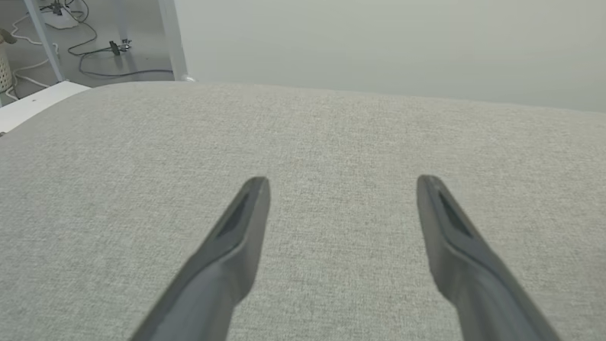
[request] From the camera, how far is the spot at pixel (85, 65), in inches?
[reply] Measured from the camera, the spot at pixel (85, 65) is 56.2in away.
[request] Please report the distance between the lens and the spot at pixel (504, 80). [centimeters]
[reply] The estimated depth of the spot at pixel (504, 80) from the camera is 59.9cm.
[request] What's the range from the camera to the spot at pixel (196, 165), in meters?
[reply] Relative to the camera, the spot at pixel (196, 165) sits at a depth of 0.298m.
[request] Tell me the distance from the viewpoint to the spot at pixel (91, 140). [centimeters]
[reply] From the viewpoint of this photo, the spot at pixel (91, 140) is 33.9cm away.
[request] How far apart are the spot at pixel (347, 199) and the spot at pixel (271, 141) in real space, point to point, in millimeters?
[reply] As the crow flies, the spot at pixel (347, 199) to the spot at pixel (271, 141) is 95mm.
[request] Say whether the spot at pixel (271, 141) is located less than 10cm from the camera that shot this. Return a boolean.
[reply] False
